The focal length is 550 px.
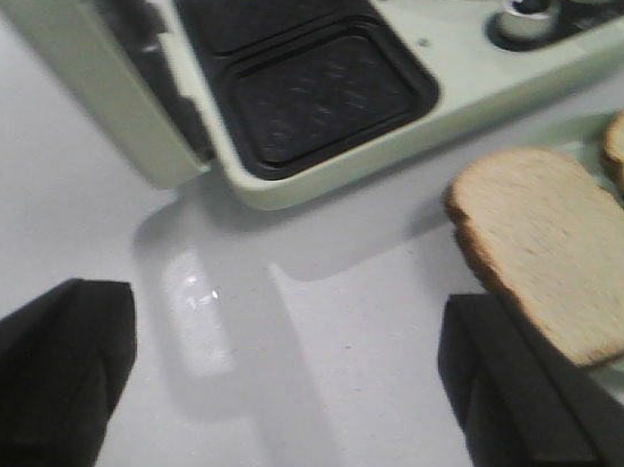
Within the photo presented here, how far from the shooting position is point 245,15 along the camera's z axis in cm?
43.8

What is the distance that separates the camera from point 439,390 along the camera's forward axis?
319 mm

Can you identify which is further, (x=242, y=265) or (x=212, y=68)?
(x=212, y=68)

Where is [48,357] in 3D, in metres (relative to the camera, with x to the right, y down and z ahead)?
(-0.039, 0.019, 0.084)

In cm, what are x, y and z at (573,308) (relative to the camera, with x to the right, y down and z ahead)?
(14.0, 4.0, 30.7)

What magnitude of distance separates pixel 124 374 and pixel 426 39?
1.136 ft

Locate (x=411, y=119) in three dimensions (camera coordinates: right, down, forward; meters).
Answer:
(0.063, -0.072, 0.349)

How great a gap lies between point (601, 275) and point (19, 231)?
404mm

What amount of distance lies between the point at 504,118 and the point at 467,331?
0.35 metres

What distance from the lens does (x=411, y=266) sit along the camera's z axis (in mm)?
361

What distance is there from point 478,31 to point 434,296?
187 mm

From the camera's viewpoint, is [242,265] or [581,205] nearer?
[581,205]

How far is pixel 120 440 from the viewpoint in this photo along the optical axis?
333 millimetres

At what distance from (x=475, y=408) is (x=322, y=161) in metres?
0.26

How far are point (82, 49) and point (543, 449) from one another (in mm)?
215

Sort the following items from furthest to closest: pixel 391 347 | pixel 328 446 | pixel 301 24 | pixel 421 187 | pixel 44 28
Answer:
pixel 301 24 > pixel 421 187 > pixel 391 347 > pixel 328 446 > pixel 44 28

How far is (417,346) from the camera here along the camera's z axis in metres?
0.33

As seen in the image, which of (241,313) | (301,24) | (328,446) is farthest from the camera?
(301,24)

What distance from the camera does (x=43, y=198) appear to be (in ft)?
1.46

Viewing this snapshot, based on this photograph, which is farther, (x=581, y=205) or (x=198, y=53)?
(x=198, y=53)

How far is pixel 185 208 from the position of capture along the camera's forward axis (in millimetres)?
416

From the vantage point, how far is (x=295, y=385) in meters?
0.33

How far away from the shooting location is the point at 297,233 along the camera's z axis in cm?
38.8
